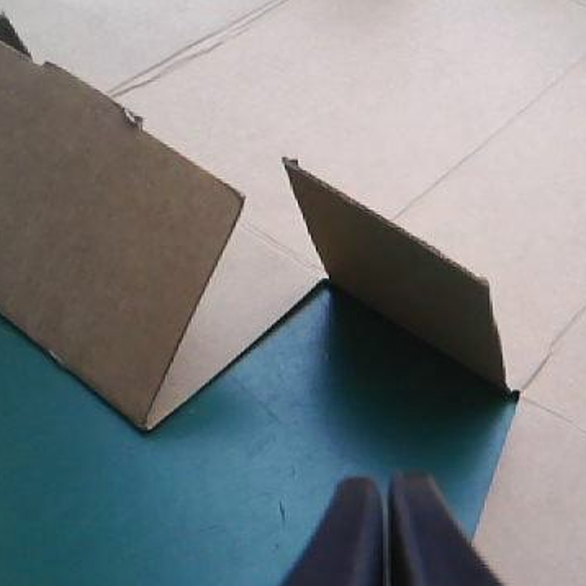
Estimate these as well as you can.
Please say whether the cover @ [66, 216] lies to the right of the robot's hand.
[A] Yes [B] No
B

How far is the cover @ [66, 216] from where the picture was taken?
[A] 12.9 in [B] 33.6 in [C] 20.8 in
A

